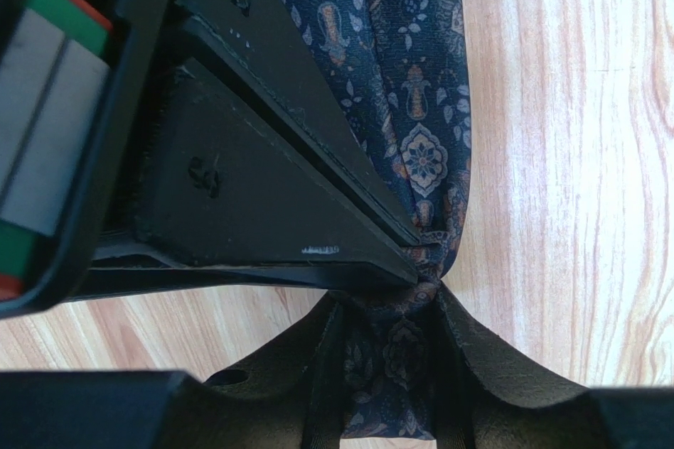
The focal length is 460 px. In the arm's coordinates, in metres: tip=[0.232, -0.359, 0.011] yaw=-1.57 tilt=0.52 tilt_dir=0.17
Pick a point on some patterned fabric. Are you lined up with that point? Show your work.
Patterned fabric: pixel (379, 20)
Going straight down, the gripper lands at: (391, 292)
Gap right in the picture ≈ -0.003 m
Gap up in the picture ≈ 0.080 m
Picture right, in the arm's axes = (cos(yaw), sin(yaw)) = (cos(-1.57), sin(-1.57)) = (0.001, -1.000)
Picture up, in the arm's axes = (-sin(yaw), cos(yaw)) = (1.000, 0.001)
Move = gap right × picture right + gap up × picture up = -0.003 × (0.001, -1.000) + 0.080 × (1.000, 0.001) = (0.080, 0.003) m
New position = tip + move = (0.232, -0.359) + (0.080, 0.003) = (0.312, -0.356) m
Length of the move = √(0.080² + 0.003²) = 0.080 m
Lined up (within 0.02 m)? 0.080 ≥ 0.02, so no
